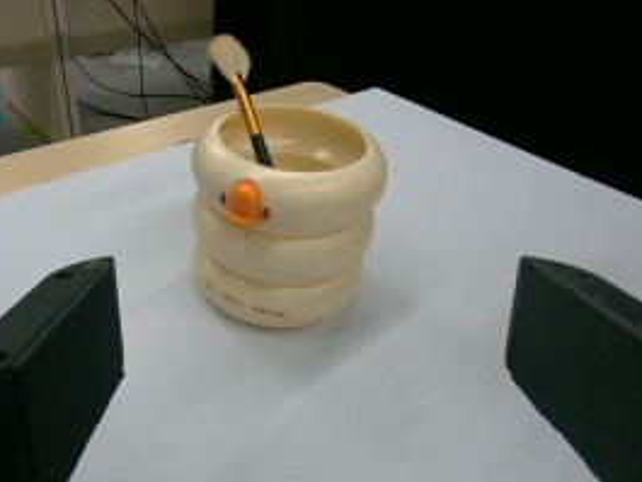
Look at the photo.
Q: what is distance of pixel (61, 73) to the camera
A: Roughly 160 centimetres.
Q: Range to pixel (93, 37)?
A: Roughly 161 centimetres.
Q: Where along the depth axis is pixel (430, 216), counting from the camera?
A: Roughly 42 centimetres.
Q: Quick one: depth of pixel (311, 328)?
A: Roughly 30 centimetres.
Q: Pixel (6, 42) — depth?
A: Roughly 144 centimetres.
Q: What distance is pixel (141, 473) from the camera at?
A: Roughly 21 centimetres.
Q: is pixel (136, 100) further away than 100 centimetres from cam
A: Yes.
